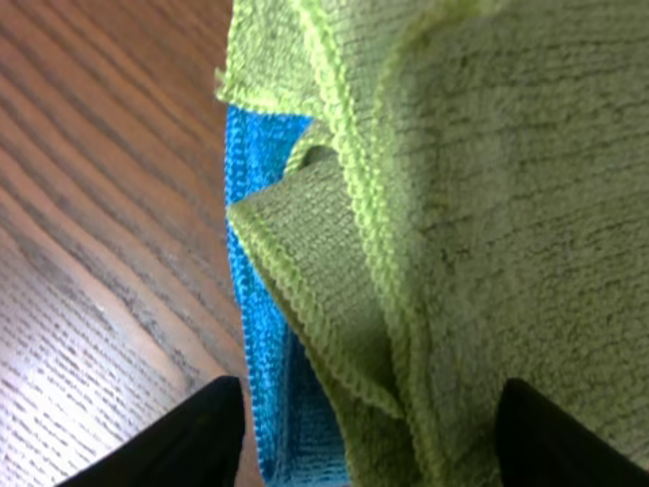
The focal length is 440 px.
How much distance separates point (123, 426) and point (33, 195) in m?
0.091

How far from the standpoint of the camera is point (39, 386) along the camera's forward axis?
0.168 metres

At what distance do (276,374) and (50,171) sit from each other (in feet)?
0.390

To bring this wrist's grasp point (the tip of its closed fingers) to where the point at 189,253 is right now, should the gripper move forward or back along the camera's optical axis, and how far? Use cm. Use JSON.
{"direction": "forward", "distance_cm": 7.8}

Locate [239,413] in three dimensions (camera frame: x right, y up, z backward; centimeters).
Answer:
(-1.8, -3.7, -9.7)

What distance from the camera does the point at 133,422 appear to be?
17.1 cm

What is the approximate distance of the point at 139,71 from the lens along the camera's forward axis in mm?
171

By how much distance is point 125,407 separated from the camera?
17.1cm

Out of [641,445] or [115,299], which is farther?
[115,299]

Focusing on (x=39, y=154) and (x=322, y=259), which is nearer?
(x=322, y=259)

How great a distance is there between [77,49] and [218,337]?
11.8 centimetres

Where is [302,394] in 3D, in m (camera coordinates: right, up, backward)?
(-0.005, -0.039, -0.113)

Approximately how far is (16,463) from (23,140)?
11.6cm

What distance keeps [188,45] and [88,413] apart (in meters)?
0.143

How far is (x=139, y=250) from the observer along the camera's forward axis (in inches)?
6.75

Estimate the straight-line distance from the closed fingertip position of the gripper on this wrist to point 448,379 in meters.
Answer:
0.019

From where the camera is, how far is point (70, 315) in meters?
0.169

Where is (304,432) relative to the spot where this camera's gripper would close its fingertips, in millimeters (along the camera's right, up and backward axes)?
(-13, -15, -20)

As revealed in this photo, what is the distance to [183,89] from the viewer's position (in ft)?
0.565

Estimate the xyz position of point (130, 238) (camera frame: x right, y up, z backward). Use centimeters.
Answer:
(-7.2, 0.2, -17.1)

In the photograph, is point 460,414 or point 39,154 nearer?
point 460,414

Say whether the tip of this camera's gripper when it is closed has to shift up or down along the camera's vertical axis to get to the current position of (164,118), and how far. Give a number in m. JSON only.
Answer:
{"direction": "up", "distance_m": 0.081}

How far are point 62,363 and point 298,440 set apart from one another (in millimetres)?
104

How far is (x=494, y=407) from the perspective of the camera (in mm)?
94

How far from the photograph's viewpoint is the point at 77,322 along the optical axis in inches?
6.66
